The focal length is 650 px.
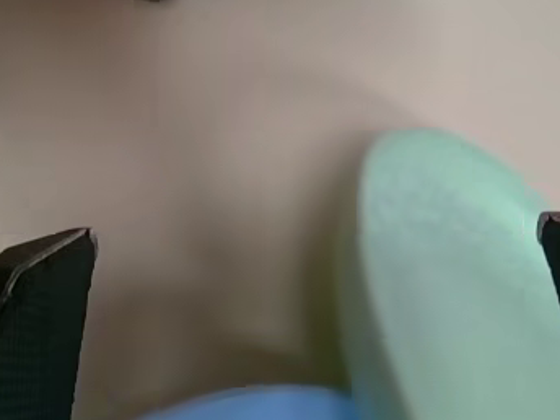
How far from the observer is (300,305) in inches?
8.38

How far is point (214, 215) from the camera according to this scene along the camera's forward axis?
21.1 centimetres

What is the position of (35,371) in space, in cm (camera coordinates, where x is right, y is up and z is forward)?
(-2.9, -1.9, 7.4)

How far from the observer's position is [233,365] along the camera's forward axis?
0.191 m

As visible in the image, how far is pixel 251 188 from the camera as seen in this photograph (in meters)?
0.225

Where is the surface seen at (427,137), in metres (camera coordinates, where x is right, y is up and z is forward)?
(0.059, 0.029, 0.262)

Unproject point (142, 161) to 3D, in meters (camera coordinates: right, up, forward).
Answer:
(-0.044, 0.015, 0.205)

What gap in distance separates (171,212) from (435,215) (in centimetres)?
10.6

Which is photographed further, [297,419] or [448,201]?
[448,201]

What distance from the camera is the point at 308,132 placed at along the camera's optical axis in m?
0.253

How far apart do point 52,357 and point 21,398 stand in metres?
0.011

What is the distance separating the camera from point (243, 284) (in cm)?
20.6

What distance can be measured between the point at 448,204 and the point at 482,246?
0.023 meters

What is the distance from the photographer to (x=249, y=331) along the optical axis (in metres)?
0.199

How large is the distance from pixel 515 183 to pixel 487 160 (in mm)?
18

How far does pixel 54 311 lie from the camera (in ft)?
0.270

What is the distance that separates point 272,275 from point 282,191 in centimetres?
3.5

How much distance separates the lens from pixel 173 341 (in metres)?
0.184
